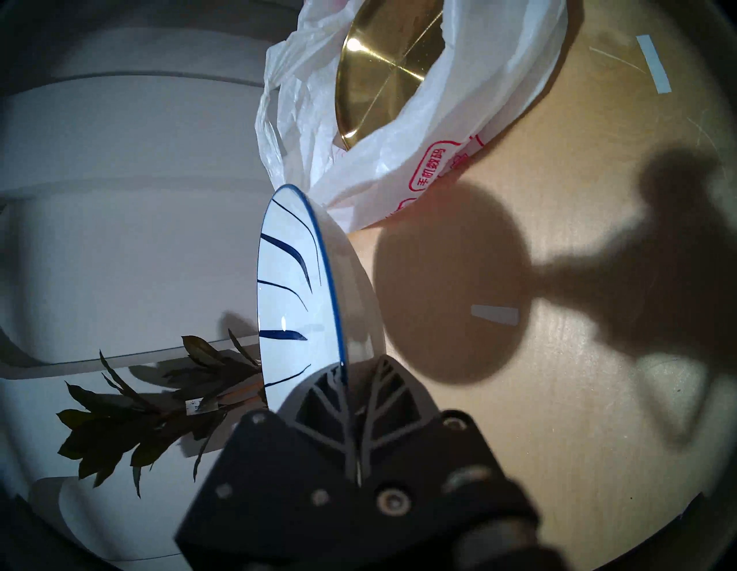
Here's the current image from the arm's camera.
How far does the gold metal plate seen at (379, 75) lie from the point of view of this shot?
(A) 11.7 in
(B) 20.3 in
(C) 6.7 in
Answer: (A) 11.7 in
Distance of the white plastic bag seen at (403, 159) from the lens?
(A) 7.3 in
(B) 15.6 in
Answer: (A) 7.3 in
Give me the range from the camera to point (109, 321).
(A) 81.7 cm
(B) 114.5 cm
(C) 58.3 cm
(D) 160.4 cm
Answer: (B) 114.5 cm
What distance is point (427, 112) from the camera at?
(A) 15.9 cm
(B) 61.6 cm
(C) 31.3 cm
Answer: (A) 15.9 cm
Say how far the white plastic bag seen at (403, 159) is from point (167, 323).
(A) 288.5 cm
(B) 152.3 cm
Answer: (B) 152.3 cm
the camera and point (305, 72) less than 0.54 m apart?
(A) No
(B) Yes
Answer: (B) Yes
